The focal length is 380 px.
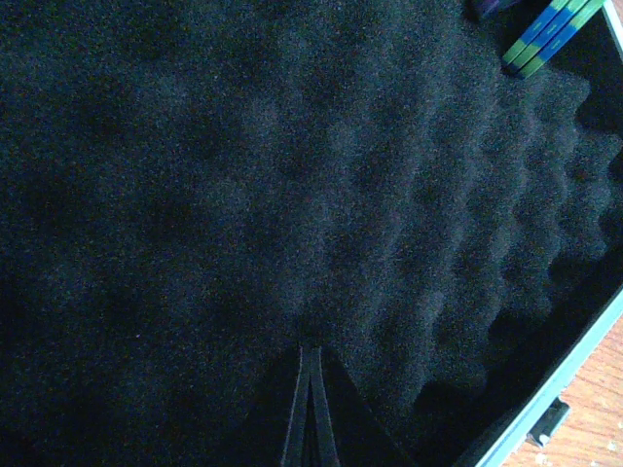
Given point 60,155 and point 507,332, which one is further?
point 507,332

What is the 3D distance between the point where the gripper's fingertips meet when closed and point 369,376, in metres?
0.02

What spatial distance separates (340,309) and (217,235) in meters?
0.04

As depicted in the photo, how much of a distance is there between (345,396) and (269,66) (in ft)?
0.29

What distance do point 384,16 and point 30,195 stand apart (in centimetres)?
11.2

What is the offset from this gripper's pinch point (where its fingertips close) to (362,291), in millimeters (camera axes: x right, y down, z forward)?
(16, -17, 20)

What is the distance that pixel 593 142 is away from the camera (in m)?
0.15

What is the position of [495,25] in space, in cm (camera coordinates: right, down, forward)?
(6.8, -7.6, 13.6)

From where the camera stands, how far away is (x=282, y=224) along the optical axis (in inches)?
4.29

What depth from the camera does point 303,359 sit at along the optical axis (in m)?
0.08

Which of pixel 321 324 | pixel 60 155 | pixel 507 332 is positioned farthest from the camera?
pixel 507 332

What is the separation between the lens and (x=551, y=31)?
127mm

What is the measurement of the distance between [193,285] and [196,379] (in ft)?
0.08

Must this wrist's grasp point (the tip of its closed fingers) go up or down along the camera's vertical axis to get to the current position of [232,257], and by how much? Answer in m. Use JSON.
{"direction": "up", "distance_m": 0.028}

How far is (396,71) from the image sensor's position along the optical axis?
123 mm

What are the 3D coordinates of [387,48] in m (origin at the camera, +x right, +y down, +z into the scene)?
(0.026, -0.060, 0.121)

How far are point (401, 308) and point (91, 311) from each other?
0.09 m

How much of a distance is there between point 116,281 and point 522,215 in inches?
5.40

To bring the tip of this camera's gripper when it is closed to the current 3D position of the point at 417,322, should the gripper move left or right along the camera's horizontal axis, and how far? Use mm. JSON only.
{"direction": "right", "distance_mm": 34}

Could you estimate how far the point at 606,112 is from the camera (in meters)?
0.15

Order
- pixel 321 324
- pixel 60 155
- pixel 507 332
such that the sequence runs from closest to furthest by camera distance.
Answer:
pixel 60 155
pixel 321 324
pixel 507 332

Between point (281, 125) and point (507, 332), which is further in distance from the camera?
point (507, 332)

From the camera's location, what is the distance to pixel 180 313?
98 mm

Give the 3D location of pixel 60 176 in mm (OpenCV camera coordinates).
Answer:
(-58, -14, 89)

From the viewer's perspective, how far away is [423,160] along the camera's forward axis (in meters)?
0.13

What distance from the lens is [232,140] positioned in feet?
0.34

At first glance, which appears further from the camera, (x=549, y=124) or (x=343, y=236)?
(x=549, y=124)
